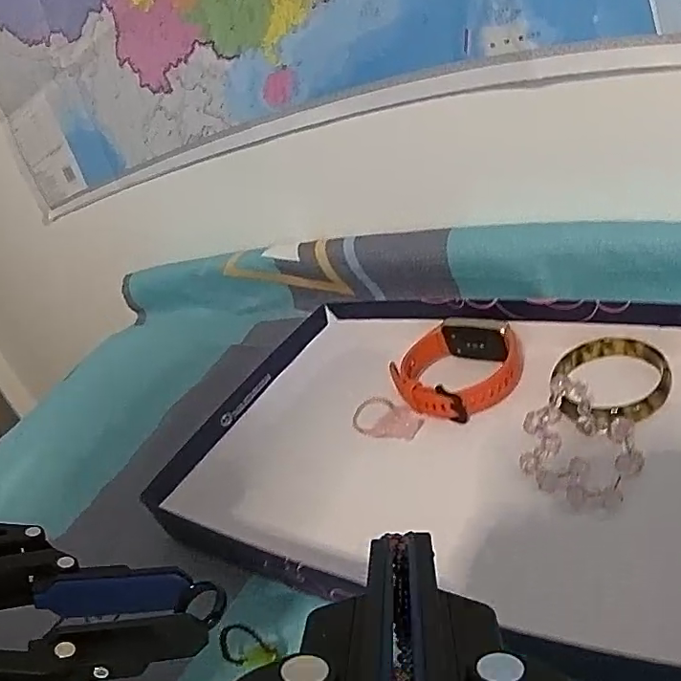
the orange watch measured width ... 68 millimetres
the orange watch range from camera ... 329 millimetres
